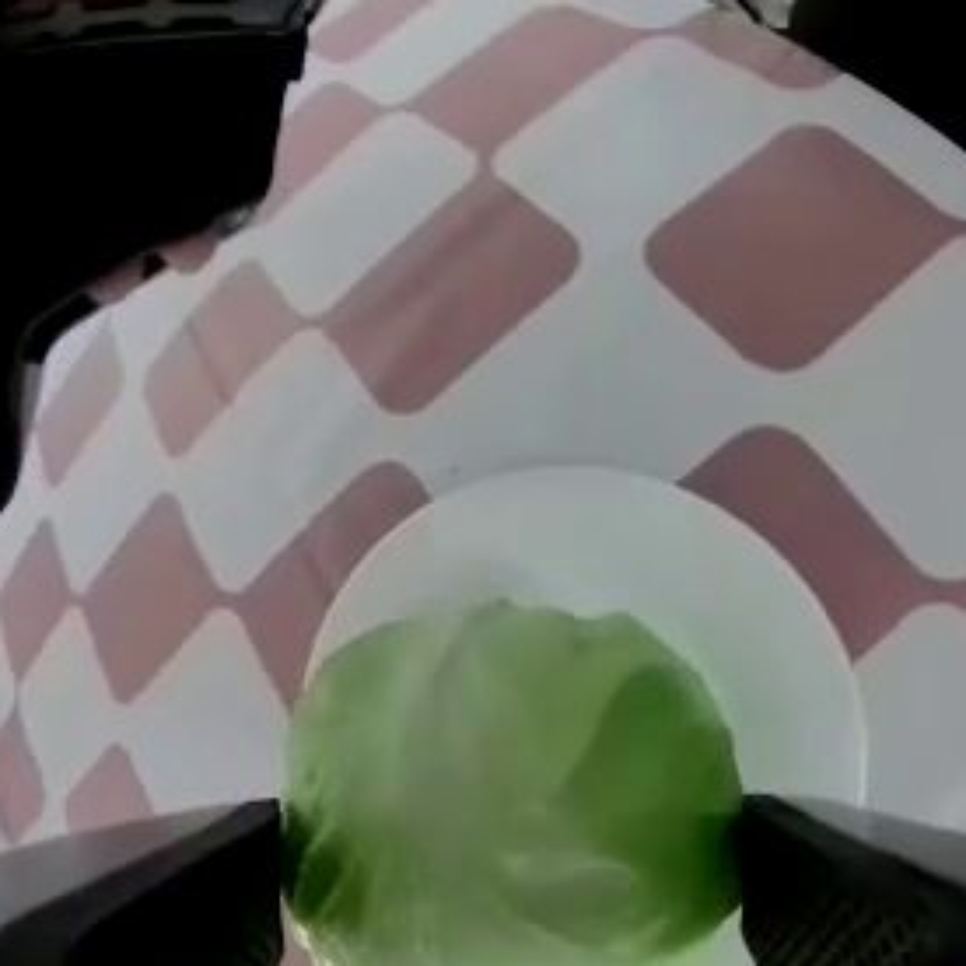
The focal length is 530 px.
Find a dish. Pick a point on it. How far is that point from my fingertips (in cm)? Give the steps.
Where the fingertips would meet: at (552, 795), depth ≈ 11.0 cm
Dish: at (803, 628), depth ≈ 12.4 cm
Forward = object depth - fingertip depth = 12.4 - 11.0 = 1.4 cm
Right of the fingertips ≈ 6.5 cm
Down from the fingertips ≈ -3.4 cm
Distance = √(forward² + right² + down²) = √(1.4² + 6.5² + (-3.4)²) = 7.5 cm
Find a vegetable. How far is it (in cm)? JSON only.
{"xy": [512, 820], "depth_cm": 7.5}
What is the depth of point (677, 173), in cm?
14.9
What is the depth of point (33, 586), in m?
0.234
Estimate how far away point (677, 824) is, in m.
0.083
